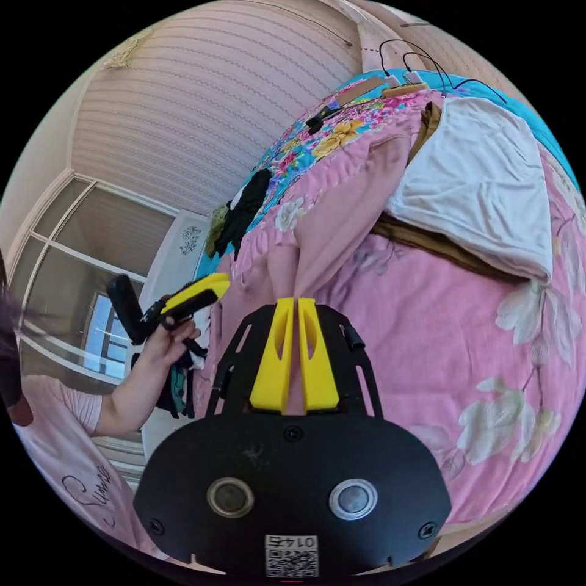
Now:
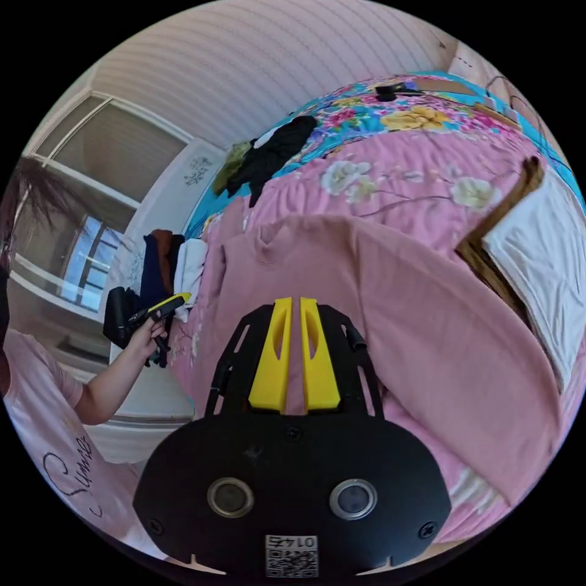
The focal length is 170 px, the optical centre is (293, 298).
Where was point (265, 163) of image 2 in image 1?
[240, 221]
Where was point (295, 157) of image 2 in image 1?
[260, 210]
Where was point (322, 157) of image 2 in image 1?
[277, 203]
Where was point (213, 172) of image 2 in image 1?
[204, 238]
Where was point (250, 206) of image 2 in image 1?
[235, 260]
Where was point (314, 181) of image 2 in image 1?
[271, 225]
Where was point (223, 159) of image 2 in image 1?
[208, 225]
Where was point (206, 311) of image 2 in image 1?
[216, 353]
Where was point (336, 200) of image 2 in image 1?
[285, 235]
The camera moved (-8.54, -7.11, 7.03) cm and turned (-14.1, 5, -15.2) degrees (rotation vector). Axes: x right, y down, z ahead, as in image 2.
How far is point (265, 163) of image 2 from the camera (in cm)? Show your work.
In image 1: (240, 221)
Lens distortion: too large to triangulate
Estimated depth ≈ 59.8 cm
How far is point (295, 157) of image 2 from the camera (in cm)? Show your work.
In image 1: (260, 210)
Lens distortion: too large to triangulate
Estimated depth ≈ 50.6 cm
